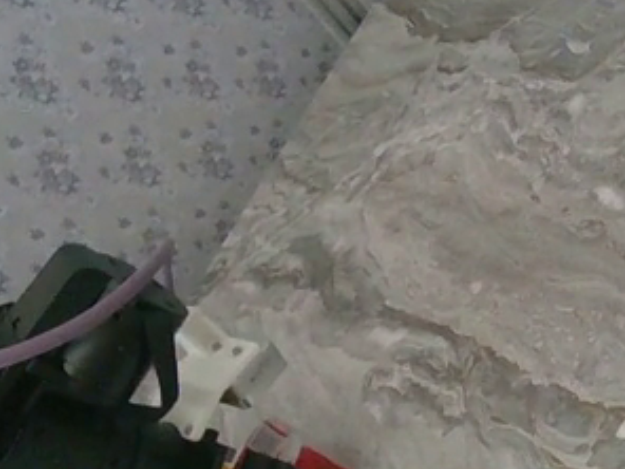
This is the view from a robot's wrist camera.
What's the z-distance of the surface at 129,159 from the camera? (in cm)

87.6 cm.

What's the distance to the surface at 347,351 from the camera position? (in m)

0.646 m.

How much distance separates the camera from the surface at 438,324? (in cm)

59.5 cm.

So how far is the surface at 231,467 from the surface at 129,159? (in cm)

46.9 cm.

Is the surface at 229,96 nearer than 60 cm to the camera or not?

No.

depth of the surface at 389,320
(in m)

0.635 m.

